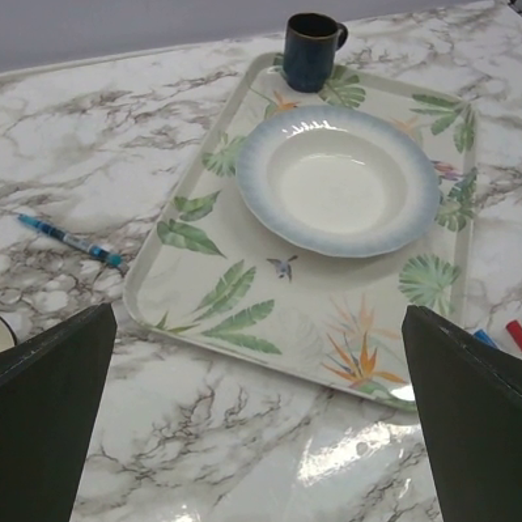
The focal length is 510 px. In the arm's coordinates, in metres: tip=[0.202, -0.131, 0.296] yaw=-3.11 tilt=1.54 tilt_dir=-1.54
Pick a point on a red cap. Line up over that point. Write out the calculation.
Red cap: pixel (520, 336)
Spot straight below the gripper: (237, 517)
Offset right in the image ≈ 0.256 m
Offset up in the image ≈ 0.156 m
Image right, in the arm's axes = (cos(yaw), sin(yaw)) = (cos(-3.11), sin(-3.11)) = (-1.000, -0.032)
Image up, in the arm's axes = (-sin(yaw), cos(yaw)) = (0.032, -1.000)
Move = offset right × image right + offset up × image up = 0.256 × (-1.000, -0.032) + 0.156 × (0.032, -1.000) = (-0.251, -0.164) m
Target = tip + move = (0.202, -0.131) + (-0.251, -0.164) = (-0.049, -0.295) m
Distance to move = √((-0.251)² + (-0.164)²) = 0.300 m
Already lined up (within 0.02 m)? 0.300 ≥ 0.02, so no
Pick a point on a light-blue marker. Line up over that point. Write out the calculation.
Light-blue marker: pixel (110, 258)
Spot straight below the gripper: (237, 517)
Offset right in the image ≈ -0.132 m
Offset up in the image ≈ 0.220 m
Image right, in the arm's axes = (cos(yaw), sin(yaw)) = (cos(-3.11), sin(-3.11)) = (-1.000, -0.032)
Image up, in the arm's axes = (-sin(yaw), cos(yaw)) = (0.032, -1.000)
Move = offset right × image right + offset up × image up = -0.132 × (-1.000, -0.032) + 0.220 × (0.032, -1.000) = (0.139, -0.216) m
Target = tip + move = (0.202, -0.131) + (0.139, -0.216) = (0.341, -0.347) m
Distance to move = √(0.139² + (-0.216)²) = 0.257 m
Already lined up (within 0.02 m)? 0.257 ≥ 0.02, so no
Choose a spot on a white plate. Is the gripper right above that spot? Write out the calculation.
White plate: pixel (331, 177)
Spot straight below the gripper: (237, 517)
Offset right in the image ≈ 0.085 m
Offset up in the image ≈ 0.332 m
Image right, in the arm's axes = (cos(yaw), sin(yaw)) = (cos(-3.11), sin(-3.11)) = (-1.000, -0.032)
Image up, in the arm's axes = (-sin(yaw), cos(yaw)) = (0.032, -1.000)
Move = offset right × image right + offset up × image up = 0.085 × (-1.000, -0.032) + 0.332 × (0.032, -1.000) = (-0.074, -0.335) m
Target = tip + move = (0.202, -0.131) + (-0.074, -0.335) = (0.128, -0.466) m
Distance to move = √((-0.074)² + (-0.335)²) = 0.343 m
Lined up (within 0.02 m)? 0.343 ≥ 0.02, so no
